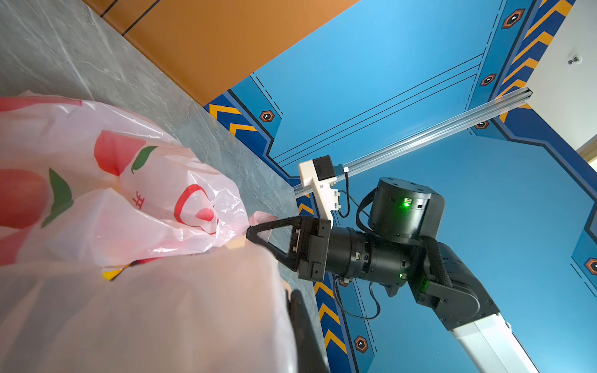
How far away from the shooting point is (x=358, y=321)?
754mm

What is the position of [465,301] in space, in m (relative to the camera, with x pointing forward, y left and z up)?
(0.218, -0.182, -0.115)

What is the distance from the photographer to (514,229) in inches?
26.05

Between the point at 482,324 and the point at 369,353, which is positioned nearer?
the point at 482,324

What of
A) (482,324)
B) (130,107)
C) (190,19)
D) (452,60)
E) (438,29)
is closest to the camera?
(482,324)

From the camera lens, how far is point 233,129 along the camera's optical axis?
0.67 metres

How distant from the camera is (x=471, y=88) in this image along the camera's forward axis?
0.71 meters

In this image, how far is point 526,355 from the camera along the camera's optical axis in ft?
0.77

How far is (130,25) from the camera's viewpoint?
407 mm

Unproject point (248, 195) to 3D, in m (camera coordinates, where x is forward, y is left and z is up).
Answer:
(0.600, 0.122, -0.031)

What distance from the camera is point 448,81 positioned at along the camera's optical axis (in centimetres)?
67.1

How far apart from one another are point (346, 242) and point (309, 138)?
1.833ft

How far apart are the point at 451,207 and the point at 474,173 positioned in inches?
5.66

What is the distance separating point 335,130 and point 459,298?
2.014 feet

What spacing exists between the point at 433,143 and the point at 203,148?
87.9 cm

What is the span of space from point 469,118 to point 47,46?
1.14 metres

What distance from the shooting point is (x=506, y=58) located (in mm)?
638

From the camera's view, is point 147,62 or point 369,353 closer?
point 147,62

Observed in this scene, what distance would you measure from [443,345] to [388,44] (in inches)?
32.64

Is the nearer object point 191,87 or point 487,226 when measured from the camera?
point 191,87

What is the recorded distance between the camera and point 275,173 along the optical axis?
852 mm

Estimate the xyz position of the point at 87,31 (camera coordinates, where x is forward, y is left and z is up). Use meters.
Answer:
(0.331, 0.323, 0.226)

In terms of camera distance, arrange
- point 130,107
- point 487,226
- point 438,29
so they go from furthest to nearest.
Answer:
point 487,226, point 438,29, point 130,107
